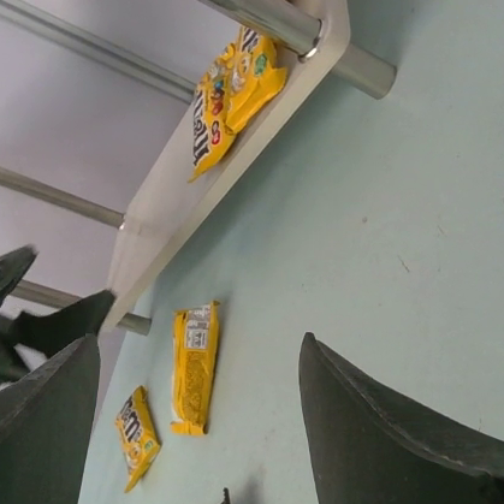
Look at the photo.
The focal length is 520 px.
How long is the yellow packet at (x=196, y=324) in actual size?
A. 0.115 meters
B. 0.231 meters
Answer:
A
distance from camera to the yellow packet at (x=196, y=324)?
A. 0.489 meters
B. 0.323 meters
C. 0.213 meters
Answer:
A
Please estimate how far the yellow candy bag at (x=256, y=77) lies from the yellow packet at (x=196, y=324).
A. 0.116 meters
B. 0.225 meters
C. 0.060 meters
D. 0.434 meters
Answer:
B
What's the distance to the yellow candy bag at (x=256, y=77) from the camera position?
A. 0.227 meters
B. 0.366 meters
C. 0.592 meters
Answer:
B
